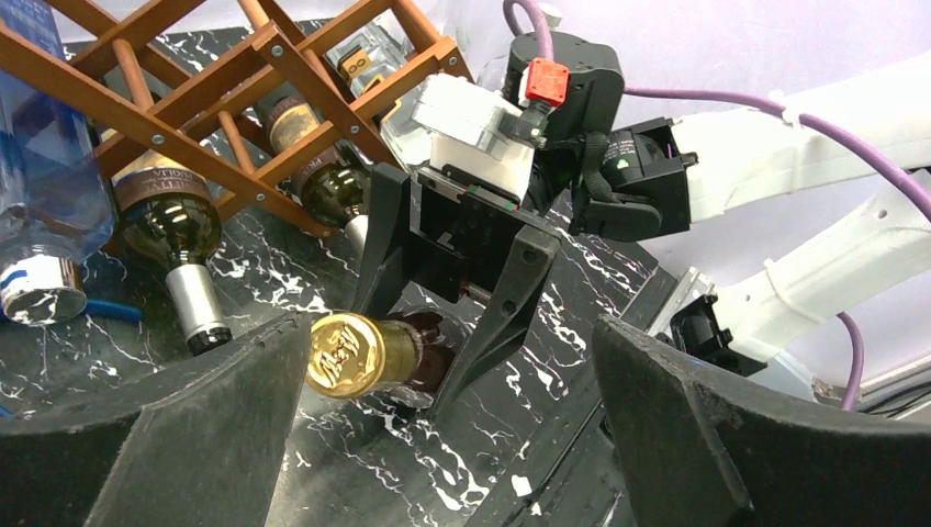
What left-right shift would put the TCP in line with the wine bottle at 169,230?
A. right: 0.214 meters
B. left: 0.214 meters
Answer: B
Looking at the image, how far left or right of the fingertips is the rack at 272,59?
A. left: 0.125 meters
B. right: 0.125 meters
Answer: A
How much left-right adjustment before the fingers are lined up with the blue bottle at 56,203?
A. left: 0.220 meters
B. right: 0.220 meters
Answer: A
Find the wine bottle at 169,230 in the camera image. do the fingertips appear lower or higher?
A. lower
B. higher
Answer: A
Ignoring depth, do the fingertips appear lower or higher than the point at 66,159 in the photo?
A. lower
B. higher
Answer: A
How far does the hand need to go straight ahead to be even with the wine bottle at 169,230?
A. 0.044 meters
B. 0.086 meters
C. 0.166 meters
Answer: C
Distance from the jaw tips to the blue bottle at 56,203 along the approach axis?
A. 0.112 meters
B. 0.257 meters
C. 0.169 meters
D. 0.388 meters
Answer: A
